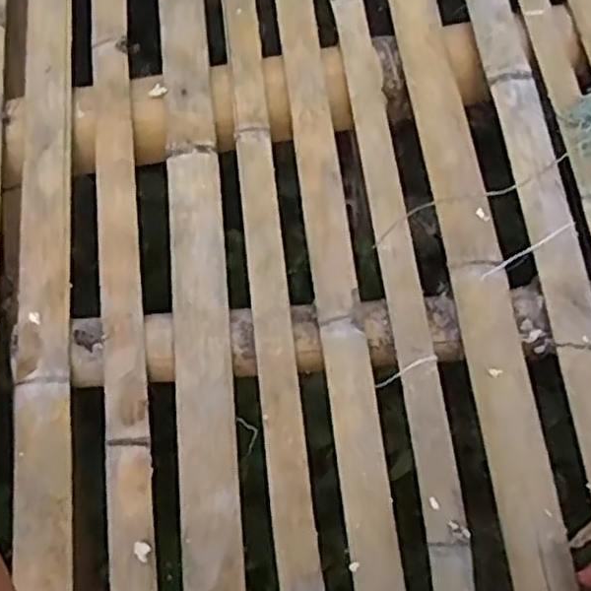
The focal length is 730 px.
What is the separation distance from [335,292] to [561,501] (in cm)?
23.7

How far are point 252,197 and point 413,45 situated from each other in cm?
22.9

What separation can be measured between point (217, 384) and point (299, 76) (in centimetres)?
30.3

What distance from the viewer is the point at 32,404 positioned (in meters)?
0.561

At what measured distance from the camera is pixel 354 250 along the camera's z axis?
0.632 m

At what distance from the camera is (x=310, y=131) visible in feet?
2.181

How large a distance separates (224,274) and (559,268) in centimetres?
28.3

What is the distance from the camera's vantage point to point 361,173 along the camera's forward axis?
2.161ft

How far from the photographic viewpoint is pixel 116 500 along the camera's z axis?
1.806 feet

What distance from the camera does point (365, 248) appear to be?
0.634 meters

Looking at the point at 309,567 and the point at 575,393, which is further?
the point at 575,393

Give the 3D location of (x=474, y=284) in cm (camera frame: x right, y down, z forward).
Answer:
(15.0, -1.0, 63.0)

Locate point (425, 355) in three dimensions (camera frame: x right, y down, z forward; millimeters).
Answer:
(104, 48, 605)

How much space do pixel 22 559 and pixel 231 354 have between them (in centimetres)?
22.0

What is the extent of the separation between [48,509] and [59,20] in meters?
0.463

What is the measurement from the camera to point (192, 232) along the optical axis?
0.628 m

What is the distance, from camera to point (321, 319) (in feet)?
2.001

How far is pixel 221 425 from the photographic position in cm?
57.3

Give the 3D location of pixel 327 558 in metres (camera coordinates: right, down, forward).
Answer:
(0.023, 0.195, 0.546)
